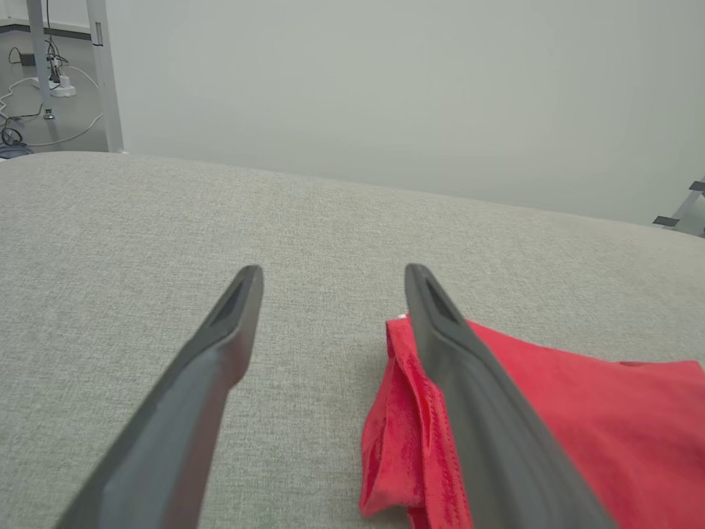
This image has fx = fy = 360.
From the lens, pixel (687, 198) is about 81.9 cm away.
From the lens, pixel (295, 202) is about 36.9 cm away.
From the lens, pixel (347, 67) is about 58.5 cm away.
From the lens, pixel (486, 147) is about 70.0 cm away.
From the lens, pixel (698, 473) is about 18.5 cm away.
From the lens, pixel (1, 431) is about 15.1 cm away.
